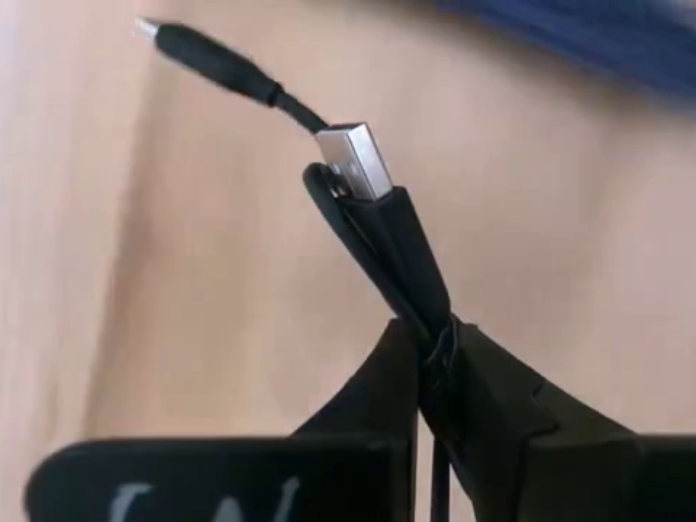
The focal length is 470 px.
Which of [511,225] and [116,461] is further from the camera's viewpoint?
[511,225]

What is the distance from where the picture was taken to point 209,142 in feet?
0.477

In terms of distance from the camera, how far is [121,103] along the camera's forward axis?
0.478ft

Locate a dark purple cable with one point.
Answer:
(387, 248)

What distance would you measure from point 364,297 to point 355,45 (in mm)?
76

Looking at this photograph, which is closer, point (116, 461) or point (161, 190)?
point (116, 461)

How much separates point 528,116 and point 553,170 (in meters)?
0.018

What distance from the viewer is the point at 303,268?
0.486ft

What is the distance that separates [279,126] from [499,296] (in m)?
0.085

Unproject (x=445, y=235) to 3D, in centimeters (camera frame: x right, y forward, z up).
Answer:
(3.0, 14.3, 0.8)

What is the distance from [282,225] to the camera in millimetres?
147

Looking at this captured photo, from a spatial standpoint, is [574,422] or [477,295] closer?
[574,422]

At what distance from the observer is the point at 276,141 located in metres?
0.144

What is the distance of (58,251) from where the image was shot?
15.3 cm

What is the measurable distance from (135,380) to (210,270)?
0.044 metres

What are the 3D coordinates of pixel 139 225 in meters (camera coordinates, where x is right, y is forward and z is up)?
(-0.063, 0.150, 0.011)

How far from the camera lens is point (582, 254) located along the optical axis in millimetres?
141

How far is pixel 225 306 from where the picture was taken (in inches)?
5.96
